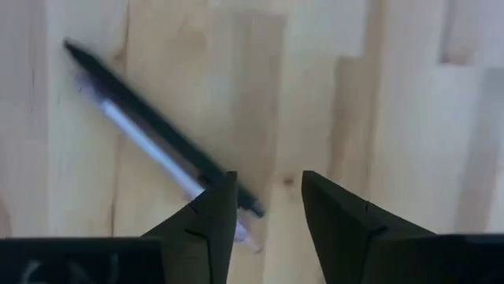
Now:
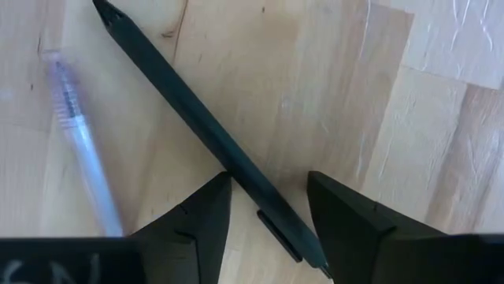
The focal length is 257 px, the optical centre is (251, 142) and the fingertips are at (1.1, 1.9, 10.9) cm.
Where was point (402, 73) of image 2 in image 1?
[287, 58]
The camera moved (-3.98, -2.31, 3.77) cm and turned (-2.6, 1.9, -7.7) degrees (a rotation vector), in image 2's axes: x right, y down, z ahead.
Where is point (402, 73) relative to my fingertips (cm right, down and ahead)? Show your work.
In image 1: (287, 58)
Lens distortion: small
With the camera's turn undone = (287, 58) rotated by (2.6, -1.9, 7.7) degrees = (291, 50)
Shift in x = 291 − 402 = -111 px
Pixels from centre = 291 − 251 = 40 px
Depth = (focal length × move right − pixels from centre × move ahead) / shift = (257 × (-3.98) − 40 × 3.77) / (-111) = (-1022.86 − 150.8) / (-111) = -1173.66 / (-111) = 10.6 cm
Right of the camera = (x − centre x) × depth / focal length = (402 − 251) × 10.6 / 257 = 6.2 cm
Down from the camera = (y − centre y) × depth / focal length = (73 − 142) × 10.6 / 257 = -2.8 cm
From the fingertips = (right, down, depth) − fingertips = (6.2, -2.8, 10.6) − (1.1, 1.9, 10.9) = (5.1, -4.7, -0.3) cm
Between the fingers? no
